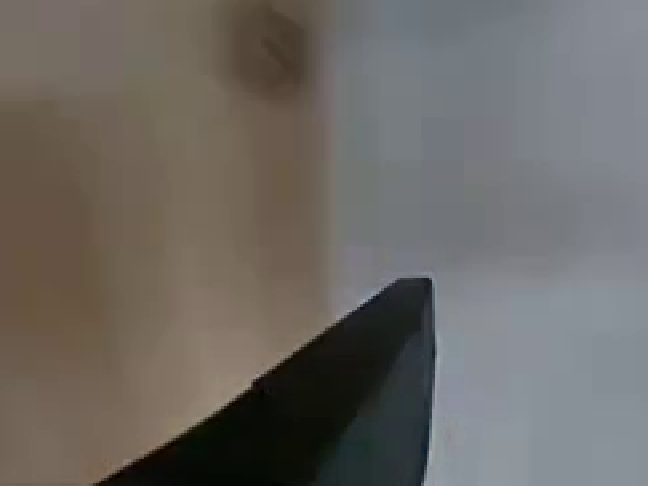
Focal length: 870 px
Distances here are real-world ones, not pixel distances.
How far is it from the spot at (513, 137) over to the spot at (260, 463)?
Approx. 0.089 meters.

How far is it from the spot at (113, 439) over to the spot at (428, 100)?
Approx. 0.072 meters.

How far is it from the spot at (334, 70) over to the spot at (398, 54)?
Approx. 0.010 meters.

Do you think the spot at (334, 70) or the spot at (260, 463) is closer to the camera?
The spot at (260, 463).

